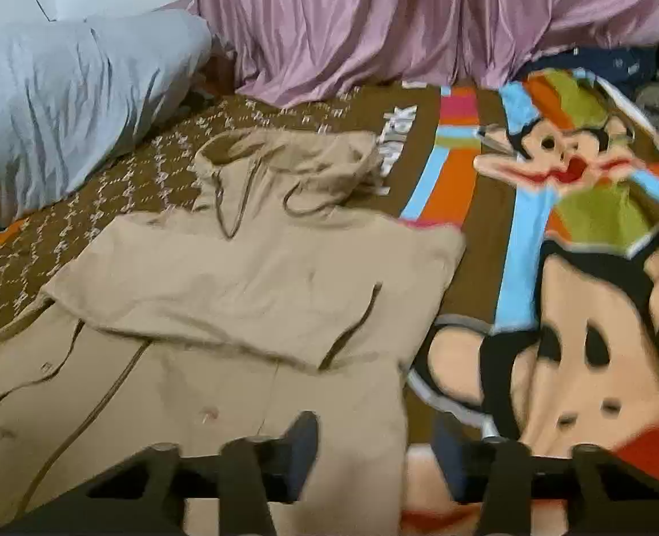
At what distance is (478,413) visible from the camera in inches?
11.24

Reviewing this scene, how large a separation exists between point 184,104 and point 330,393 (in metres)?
1.280

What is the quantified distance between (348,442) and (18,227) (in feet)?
3.127

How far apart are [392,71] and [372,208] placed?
80.0 cm

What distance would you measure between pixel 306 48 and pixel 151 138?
19.72 inches

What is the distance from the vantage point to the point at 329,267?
0.482m

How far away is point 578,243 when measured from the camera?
0.363 m

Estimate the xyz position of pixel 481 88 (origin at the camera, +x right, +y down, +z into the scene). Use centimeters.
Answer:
(39.8, -50.0, 104.3)

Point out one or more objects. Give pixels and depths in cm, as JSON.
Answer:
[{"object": "tan hooded jacket", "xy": [234, 319], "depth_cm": 43.2}, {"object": "bright cartoon monkey blanket", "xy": [616, 326], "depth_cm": 30.8}, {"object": "grey pillow", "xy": [40, 108], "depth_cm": 78.4}]

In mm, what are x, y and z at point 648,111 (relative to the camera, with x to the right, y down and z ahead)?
(834, -460, 860)

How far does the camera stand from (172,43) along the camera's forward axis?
3.427 feet

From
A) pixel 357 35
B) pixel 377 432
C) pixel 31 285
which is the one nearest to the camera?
pixel 377 432

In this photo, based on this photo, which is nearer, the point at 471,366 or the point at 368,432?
the point at 368,432

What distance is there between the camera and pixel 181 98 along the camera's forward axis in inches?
44.68

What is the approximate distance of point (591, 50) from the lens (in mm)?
1060

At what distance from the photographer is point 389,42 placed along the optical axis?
3.776 feet

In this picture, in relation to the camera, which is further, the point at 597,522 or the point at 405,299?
the point at 405,299

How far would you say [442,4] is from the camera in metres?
1.109
